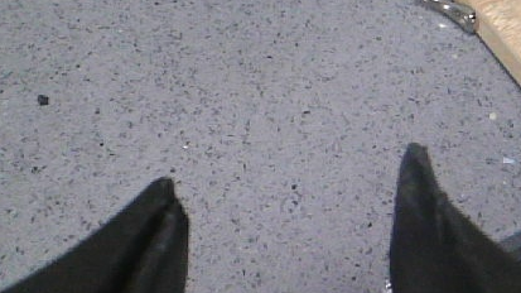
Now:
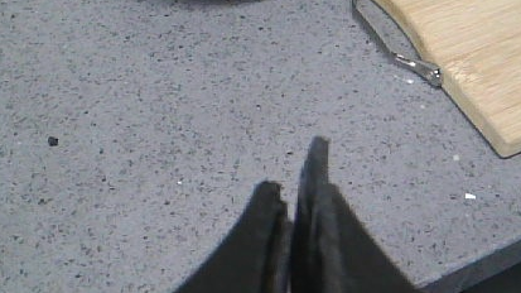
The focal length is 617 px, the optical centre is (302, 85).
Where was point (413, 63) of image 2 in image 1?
[444, 6]
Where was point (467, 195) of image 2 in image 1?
[505, 159]
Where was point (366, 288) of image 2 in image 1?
on the gripper
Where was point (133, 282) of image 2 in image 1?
hidden
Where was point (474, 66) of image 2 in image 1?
[516, 9]
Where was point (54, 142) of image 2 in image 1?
[45, 100]
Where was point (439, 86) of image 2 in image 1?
[474, 32]
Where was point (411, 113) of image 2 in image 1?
[442, 63]
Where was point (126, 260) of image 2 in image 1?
hidden
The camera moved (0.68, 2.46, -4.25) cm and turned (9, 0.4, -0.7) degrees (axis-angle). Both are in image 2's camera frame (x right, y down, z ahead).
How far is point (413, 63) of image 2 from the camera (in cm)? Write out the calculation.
Same point in image 1: (444, 6)
Lens distortion: small
Without the rotation = (444, 6) rotated by (-9, -0.4, 0.7) degrees = (439, 105)
Parallax in y = 105 − 63 = 42 px
Pixels from centre = 105 − 85 = 20 px
Depth = (focal length × move down − pixels from centre × move ahead) ÷ parallax = (617 × 2.46 − 20 × (-4.25)) ÷ 42 = (1517.82 − (-85)) ÷ 42 = 1602.82 ÷ 42 = 38.2 cm
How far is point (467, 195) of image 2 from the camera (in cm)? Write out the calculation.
Same point in image 1: (505, 159)
Lens distortion: small
Without the rotation = (505, 159) rotated by (-9, -0.4, 0.7) degrees = (505, 262)
Parallax in y = 262 − 195 = 67 px
Pixels from centre = 262 − 85 = 177 px
Depth = (focal length × move down − pixels from centre × move ahead) ÷ parallax = (617 × 2.46 − 177 × (-4.25)) ÷ 67 = (1517.82 − (-752.25)) ÷ 67 = 2270.07 ÷ 67 = 33.9 cm
